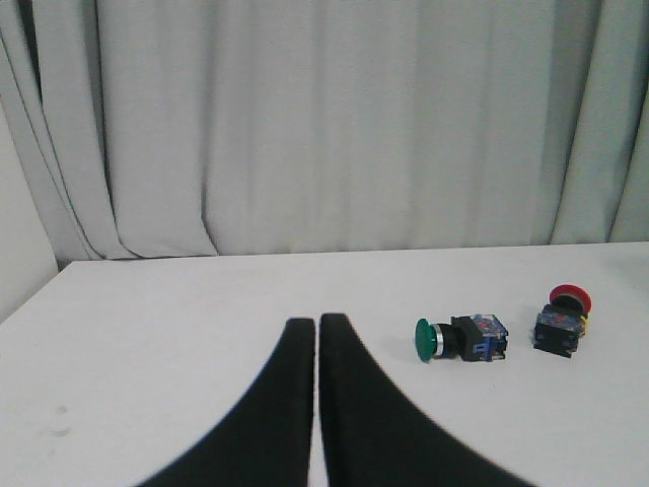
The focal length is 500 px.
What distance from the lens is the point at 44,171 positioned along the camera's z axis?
0.625 meters

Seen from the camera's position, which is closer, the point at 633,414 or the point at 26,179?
the point at 633,414

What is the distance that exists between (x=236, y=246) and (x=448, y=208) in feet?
0.980

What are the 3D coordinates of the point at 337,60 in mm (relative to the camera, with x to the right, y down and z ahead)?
(15, -189, 586)

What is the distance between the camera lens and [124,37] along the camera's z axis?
0.550 m

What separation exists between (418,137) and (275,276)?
0.836ft

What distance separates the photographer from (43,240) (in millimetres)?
674

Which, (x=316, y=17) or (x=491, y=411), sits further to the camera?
(x=316, y=17)

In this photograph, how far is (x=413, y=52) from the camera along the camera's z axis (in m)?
0.584

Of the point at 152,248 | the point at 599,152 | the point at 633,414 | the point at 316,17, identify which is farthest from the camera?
the point at 152,248

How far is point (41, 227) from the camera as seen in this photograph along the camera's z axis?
26.30 inches

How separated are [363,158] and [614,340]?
340 millimetres

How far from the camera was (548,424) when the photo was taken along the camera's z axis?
0.390 meters

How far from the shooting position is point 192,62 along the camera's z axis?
57.1cm

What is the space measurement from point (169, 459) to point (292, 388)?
357 millimetres

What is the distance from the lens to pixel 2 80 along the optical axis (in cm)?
56.6

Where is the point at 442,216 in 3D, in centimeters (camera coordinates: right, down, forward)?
(16.0, -0.6, 67.5)

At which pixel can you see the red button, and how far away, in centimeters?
(561, 320), 46.6 centimeters
